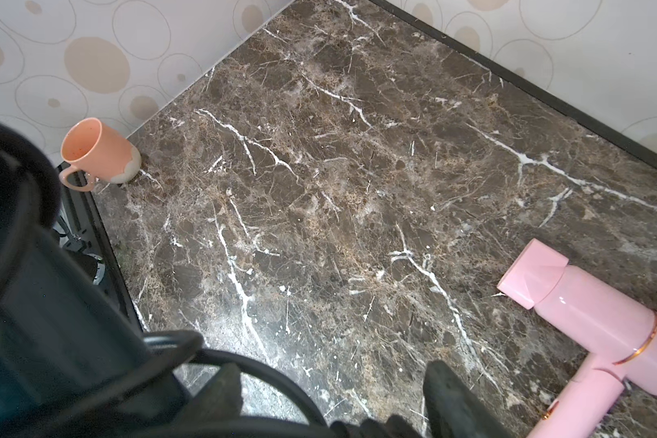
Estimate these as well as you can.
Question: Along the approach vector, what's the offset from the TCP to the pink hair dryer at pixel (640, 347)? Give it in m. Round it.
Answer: Something like 0.12 metres.

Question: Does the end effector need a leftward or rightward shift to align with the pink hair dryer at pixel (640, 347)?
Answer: Right, as far as I can tell.

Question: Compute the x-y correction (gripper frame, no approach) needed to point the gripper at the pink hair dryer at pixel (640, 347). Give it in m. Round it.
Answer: It's 0.29 metres right and 0.13 metres down.

